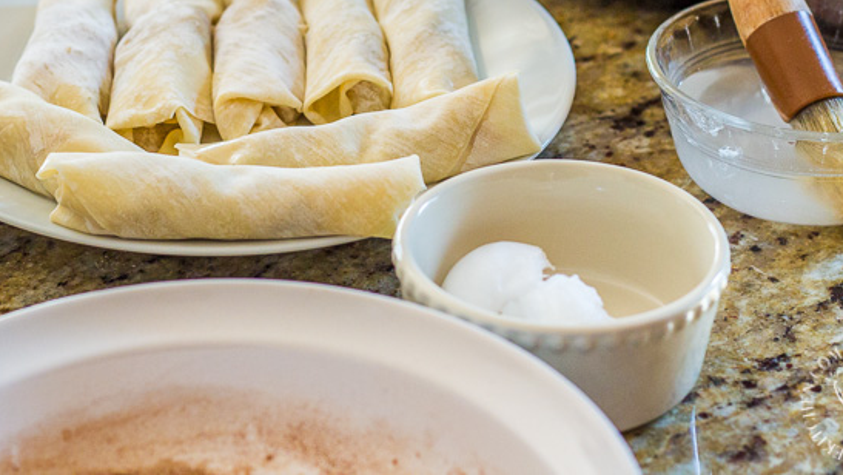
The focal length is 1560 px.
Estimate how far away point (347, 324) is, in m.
0.431
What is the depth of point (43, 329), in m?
0.432
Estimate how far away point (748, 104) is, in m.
0.560
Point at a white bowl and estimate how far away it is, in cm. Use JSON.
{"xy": [603, 250], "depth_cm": 47.6}
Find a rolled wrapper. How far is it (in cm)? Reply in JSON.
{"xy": [224, 196], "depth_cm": 48.5}
